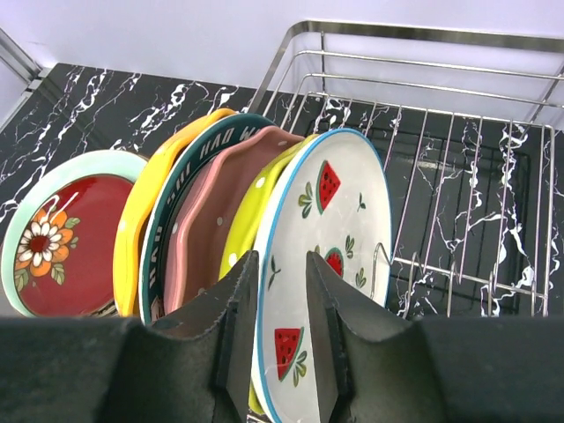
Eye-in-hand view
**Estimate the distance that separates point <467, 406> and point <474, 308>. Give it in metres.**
Straight line: 0.34 m.

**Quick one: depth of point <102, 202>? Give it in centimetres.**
37 cm or so.

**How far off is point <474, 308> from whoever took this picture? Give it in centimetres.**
Close to 32 cm.

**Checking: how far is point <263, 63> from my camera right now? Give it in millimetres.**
Around 451 mm.

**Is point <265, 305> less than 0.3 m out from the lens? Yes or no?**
yes

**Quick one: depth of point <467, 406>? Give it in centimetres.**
It's about 3 cm away.

